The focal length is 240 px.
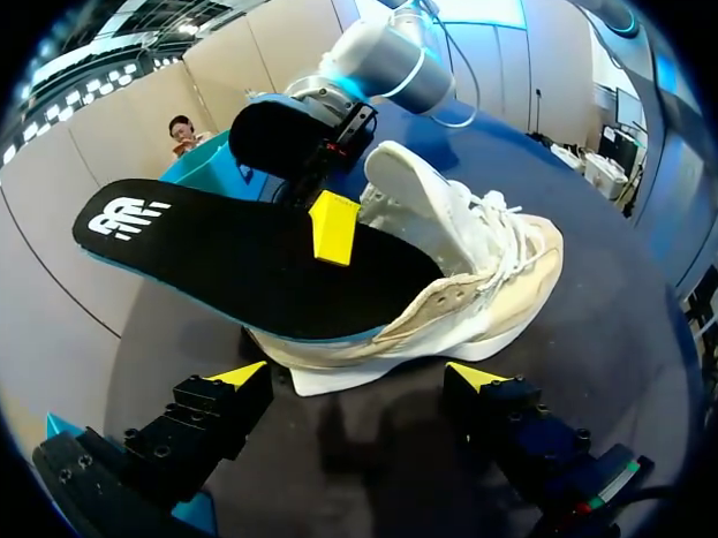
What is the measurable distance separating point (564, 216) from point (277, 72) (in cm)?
243.0

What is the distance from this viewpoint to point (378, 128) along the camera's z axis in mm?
574

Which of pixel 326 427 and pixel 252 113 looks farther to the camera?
pixel 326 427

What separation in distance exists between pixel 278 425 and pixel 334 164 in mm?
224

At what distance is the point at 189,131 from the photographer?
1339mm

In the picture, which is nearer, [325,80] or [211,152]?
[325,80]

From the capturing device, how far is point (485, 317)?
151 mm

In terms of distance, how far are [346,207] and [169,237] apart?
0.319 ft

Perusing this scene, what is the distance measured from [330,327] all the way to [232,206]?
3.07 inches

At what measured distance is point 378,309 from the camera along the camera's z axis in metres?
0.133

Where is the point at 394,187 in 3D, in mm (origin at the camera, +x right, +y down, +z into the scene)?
(21, -49, 140)

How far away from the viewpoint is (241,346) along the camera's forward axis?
0.240 metres

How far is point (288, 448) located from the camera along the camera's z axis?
0.527 ft

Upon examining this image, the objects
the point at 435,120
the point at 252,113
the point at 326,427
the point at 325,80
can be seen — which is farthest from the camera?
the point at 435,120

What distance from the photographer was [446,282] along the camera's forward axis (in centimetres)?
12.7

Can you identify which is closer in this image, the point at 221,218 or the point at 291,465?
the point at 221,218

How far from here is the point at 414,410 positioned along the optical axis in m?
0.165

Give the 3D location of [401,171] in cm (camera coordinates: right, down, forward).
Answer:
(2.4, -5.4, 12.6)

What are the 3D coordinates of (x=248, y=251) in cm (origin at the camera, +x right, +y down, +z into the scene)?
(-5.2, -0.8, 10.6)

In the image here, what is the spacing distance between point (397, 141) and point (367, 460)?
1.833 feet

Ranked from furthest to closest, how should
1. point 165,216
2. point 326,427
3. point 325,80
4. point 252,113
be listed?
point 325,80 → point 326,427 → point 252,113 → point 165,216

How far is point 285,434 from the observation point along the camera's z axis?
170 millimetres

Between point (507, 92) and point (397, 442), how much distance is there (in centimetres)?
257.1
